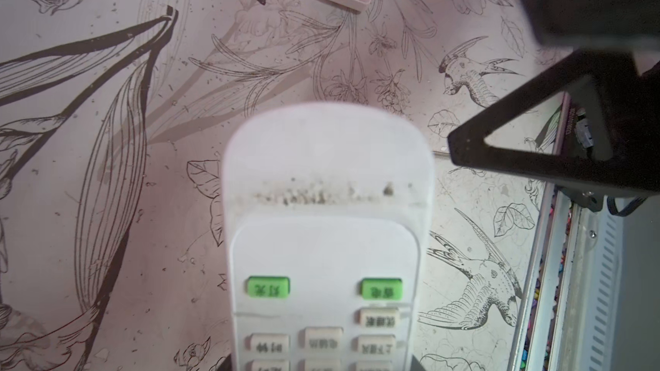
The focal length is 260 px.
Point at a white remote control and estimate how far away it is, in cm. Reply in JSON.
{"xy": [327, 170], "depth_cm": 6.2}
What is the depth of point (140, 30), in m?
0.211
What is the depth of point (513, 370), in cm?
26.1
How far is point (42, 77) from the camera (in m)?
0.185
